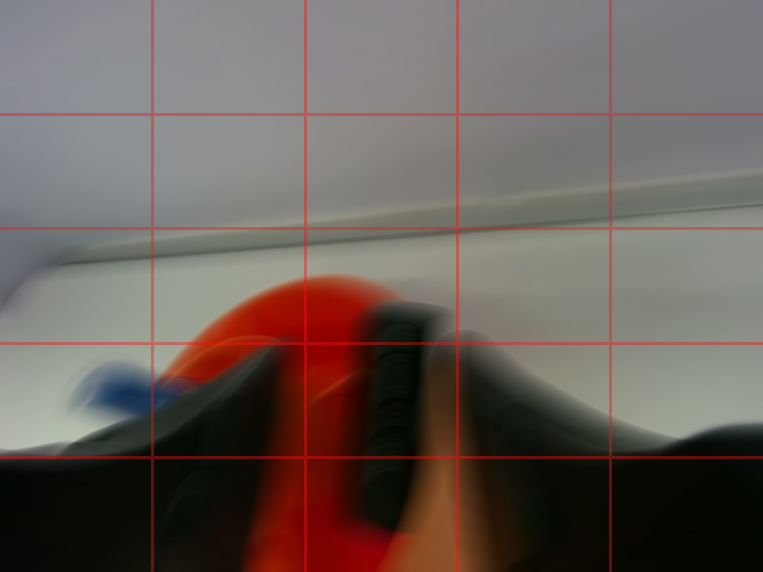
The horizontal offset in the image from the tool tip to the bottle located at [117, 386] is 7.5 centimeters left.
